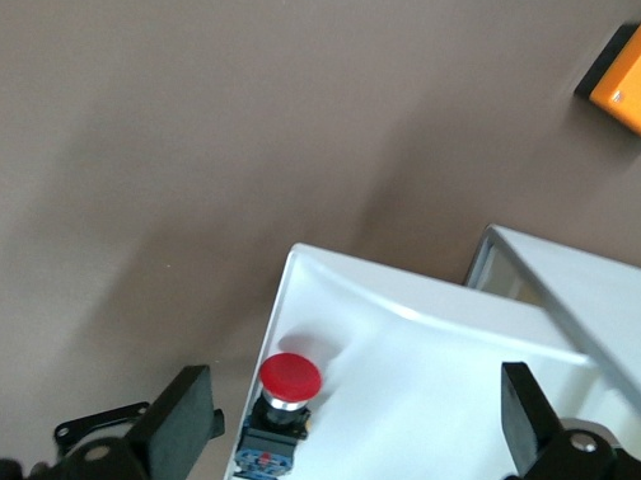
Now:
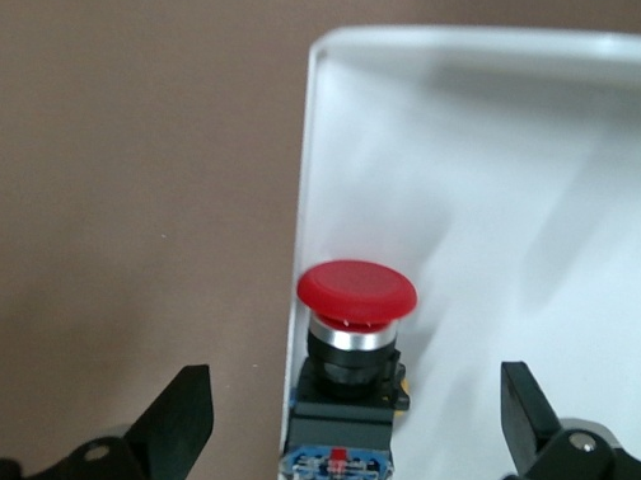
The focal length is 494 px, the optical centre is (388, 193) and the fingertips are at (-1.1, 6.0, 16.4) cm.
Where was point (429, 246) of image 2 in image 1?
[335, 352]
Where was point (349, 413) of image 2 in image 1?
[275, 437]
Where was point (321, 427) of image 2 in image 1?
[259, 441]
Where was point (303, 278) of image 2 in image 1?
[263, 365]
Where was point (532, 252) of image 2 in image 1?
[393, 362]
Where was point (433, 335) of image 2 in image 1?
[330, 396]
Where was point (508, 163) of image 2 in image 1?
[387, 316]
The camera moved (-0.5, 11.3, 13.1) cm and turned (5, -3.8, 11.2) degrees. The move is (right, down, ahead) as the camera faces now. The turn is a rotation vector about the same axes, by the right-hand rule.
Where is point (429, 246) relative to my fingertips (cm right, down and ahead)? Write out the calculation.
In image 1: (335, 352)
Lens distortion: small
Without the rotation = (335, 352) rotated by (-5, 3.8, -11.2) degrees = (404, 405)
Disparity in y = 405 - 246 = 159 px
Pixels from centre = 405 - 193 = 212 px
Depth = (focal length · move down - pixels from centre · move ahead) / disparity = (494 · 11.3 - 212 · 13.1) / 159 = (5582.2 - 2777.2) / 159 = 2805 / 159 = 17.6 cm
Right of the camera = (x - centre x) · depth / focal length = (429 - 388) · 17.6 / 494 = 1.5 cm
Down from the camera = (y - centre y) · depth / focal length = (246 - 193) · 17.6 / 494 = 1.9 cm
Offset = (right, down, depth) - fingertips = (1.5, 1.9, 17.6) - (-1.1, 6.0, 16.4) = (2.6, -4.1, 1.2) cm
Would closing now pinch that exact spot? no
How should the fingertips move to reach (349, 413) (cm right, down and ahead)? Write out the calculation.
In image 1: (275, 437)
Lens distortion: small
Without the rotation = (275, 437) rotated by (-5, 3.8, -11.2) degrees = (360, 505)
Disparity in y = 505 - 413 = 92 px
Pixels from centre = 505 - 193 = 312 px
Depth = (focal length · move down - pixels from centre · move ahead) / disparity = (494 · 11.3 - 312 · 13.1) / 92 = (5582.2 - 4087.2) / 92 = 1495 / 92 = 16.2 cm
Right of the camera = (x - centre x) · depth / focal length = (349 - 388) · 16.2 / 494 = -1.3 cm
Down from the camera = (y - centre y) · depth / focal length = (413 - 193) · 16.2 / 494 = 7.2 cm
Offset = (right, down, depth) - fingertips = (-1.3, 7.2, 16.2) - (-1.1, 6.0, 16.4) = (-0.2, 1.2, -0.2) cm
Would closing now pinch that exact spot? maybe
